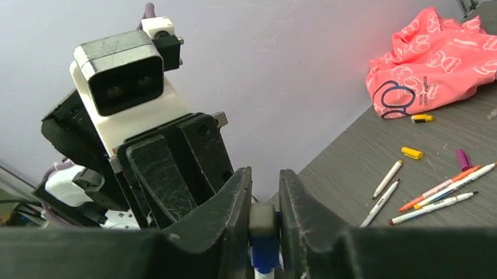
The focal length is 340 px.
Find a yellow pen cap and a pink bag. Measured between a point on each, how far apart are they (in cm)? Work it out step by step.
Yellow pen cap: pixel (415, 154), depth ~ 59.0 cm
Pink bag: pixel (442, 58), depth ~ 63.7 cm
Gap in the image plane ~ 19.4 cm
Depth gap = 63.7 - 59.0 = 4.7 cm
Total distance = sqrt(gap in the image plane**2 + depth gap**2) = sqrt(19.4**2 + 4.7**2) = 20.0 cm
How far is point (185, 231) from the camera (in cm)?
7.8
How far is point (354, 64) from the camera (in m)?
0.814
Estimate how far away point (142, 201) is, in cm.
20.6
